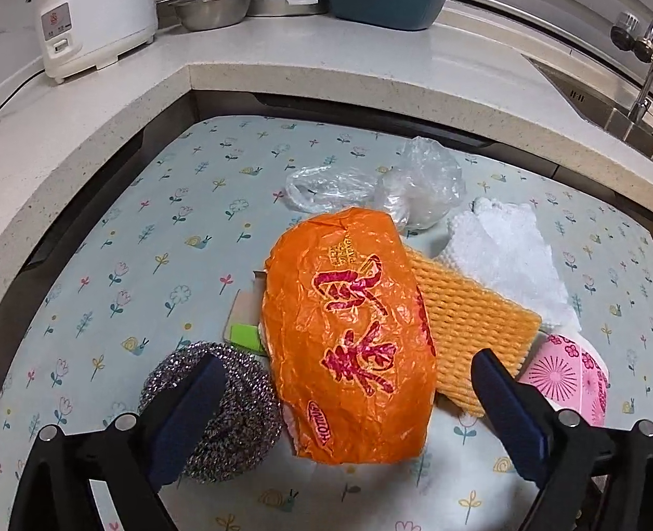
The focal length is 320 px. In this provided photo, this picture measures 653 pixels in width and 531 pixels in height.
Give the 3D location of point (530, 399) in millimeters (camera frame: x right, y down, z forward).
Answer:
(59, 39, 74)

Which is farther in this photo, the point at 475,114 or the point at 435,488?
the point at 475,114

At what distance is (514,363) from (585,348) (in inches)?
2.82

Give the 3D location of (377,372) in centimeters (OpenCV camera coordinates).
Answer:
(2.4, 5.0, 14.4)

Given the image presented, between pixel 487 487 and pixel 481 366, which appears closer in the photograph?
pixel 481 366

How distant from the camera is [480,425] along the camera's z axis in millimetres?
163

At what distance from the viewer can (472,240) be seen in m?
0.213

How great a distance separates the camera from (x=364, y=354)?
147 mm

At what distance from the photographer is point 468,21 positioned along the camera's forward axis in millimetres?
590

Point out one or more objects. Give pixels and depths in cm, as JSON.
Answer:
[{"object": "bag", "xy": [349, 334], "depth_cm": 15.0}]

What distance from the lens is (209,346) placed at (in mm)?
160

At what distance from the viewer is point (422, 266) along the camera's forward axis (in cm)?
18.5

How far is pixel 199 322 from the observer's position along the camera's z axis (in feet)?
0.669

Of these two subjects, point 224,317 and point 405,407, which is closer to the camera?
point 405,407

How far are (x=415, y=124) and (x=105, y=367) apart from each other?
0.386 m

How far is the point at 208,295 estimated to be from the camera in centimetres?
21.7

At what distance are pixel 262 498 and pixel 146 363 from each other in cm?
11.3

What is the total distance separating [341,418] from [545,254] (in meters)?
0.234
